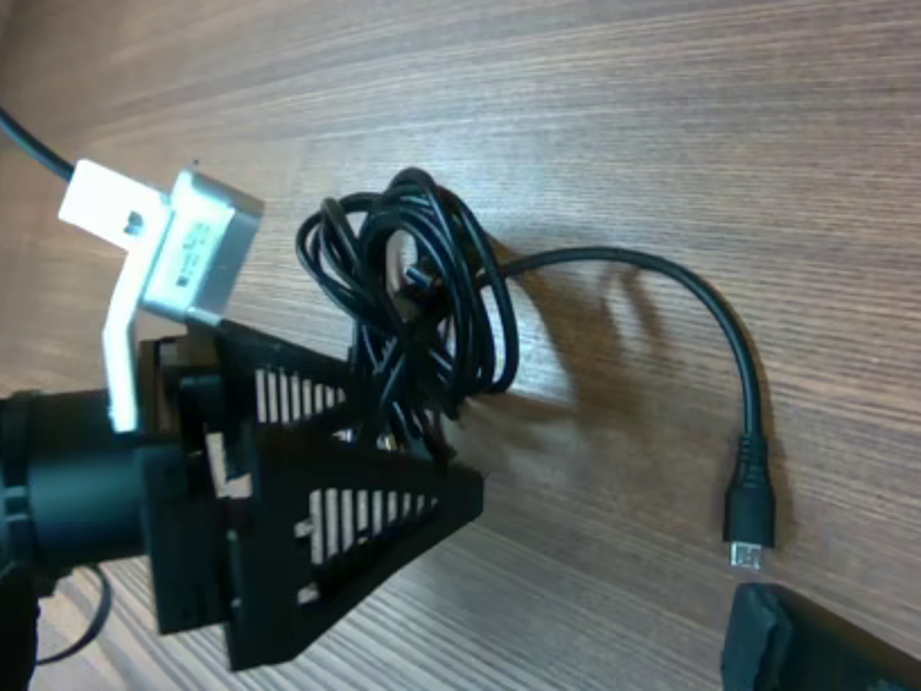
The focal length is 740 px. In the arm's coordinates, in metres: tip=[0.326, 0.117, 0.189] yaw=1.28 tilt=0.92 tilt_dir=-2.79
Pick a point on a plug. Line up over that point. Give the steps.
Plug: at (748, 495)
Where the gripper would land: (756, 574)
Error right in the picture ≈ 0.003 m
Error up in the picture ≈ 0.026 m
Picture right, in the arm's axes = (cos(yaw), sin(yaw)) = (cos(1.28), sin(1.28)) = (0.287, 0.958)
Picture up, in the arm's axes = (-sin(yaw), cos(yaw)) = (-0.958, 0.287)
Move = error right · picture right + error up · picture up = 0.003 · (0.287, 0.958) + 0.026 · (-0.958, 0.287) = (-0.024, 0.010) m
Target = tip + move = (0.326, 0.117) + (-0.024, 0.010) = (0.302, 0.127) m
Length of the move = √((-0.024)² + 0.010²) = 0.026 m
Lined up to begin with (within 0.02 m)? 0.026 ≥ 0.02, so no
